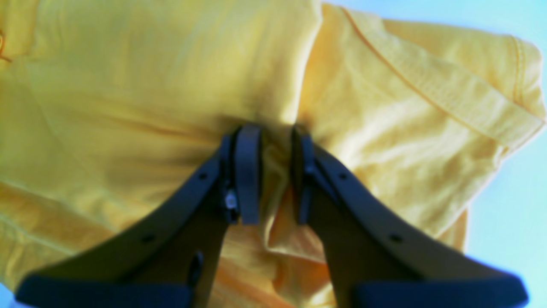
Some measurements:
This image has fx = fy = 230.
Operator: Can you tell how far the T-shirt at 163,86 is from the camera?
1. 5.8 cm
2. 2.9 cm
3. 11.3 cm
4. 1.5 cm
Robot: 3. 11.3 cm
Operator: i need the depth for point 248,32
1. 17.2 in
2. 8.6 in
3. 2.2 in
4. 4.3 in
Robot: 4. 4.3 in
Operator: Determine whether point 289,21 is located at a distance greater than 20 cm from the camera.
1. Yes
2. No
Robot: 2. No
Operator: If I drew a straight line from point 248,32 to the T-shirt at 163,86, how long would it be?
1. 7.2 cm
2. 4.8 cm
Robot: 2. 4.8 cm
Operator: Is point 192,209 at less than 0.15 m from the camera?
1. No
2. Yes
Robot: 2. Yes
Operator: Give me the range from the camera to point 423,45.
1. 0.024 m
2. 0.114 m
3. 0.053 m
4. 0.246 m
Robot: 2. 0.114 m
